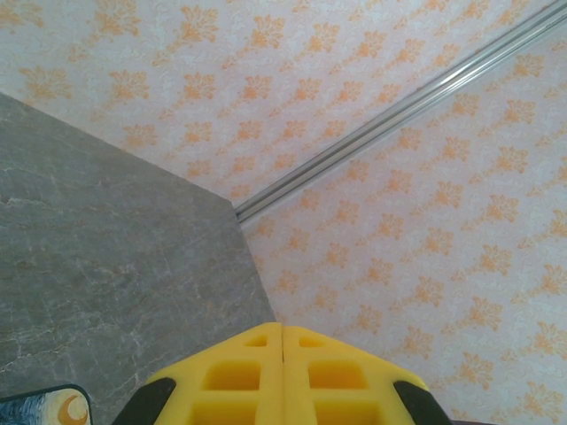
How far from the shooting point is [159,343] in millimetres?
409

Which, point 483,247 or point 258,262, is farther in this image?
point 258,262

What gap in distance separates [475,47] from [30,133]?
2.486ft

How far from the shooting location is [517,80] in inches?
25.91

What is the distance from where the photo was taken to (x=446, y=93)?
2.316 ft

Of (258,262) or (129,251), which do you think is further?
(258,262)

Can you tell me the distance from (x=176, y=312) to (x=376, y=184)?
1.566 ft

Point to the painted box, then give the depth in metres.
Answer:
[42,407], 0.206 metres

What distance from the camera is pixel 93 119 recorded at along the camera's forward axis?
491 mm

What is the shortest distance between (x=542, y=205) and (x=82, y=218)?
706 millimetres

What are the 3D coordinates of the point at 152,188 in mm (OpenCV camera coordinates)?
(-206, -41, 566)

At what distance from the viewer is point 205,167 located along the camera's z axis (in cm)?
67.8

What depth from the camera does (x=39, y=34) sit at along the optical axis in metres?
0.376

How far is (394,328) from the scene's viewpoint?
645mm

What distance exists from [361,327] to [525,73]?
0.576 metres

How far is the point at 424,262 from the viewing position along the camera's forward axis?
0.652 metres

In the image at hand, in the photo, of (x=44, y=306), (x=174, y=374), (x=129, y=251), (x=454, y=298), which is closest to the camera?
(x=174, y=374)

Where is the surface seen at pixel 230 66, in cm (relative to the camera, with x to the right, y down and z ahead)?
(-7.1, -21.4, 50.6)
